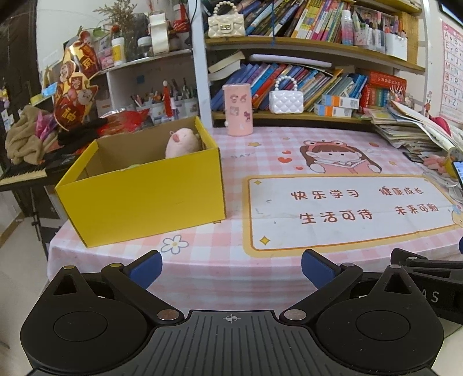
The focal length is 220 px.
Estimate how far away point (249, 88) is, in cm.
59.0
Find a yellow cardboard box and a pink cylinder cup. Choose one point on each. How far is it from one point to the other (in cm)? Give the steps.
Yellow cardboard box: pixel (145, 200), depth ~ 27.6 cm
Pink cylinder cup: pixel (237, 109), depth ~ 60.8 cm
Difference in the image plane ~ 29.9 cm
Depth difference = 60.8 - 27.6 = 33.2 cm
Straight-line distance = sqrt(difference in the image plane**2 + depth difference**2) = sqrt(29.9**2 + 33.2**2) = 44.7 cm
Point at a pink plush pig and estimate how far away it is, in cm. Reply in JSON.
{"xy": [181, 143], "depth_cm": 38.2}
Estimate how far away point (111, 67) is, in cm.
67.1
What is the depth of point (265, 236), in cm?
30.3
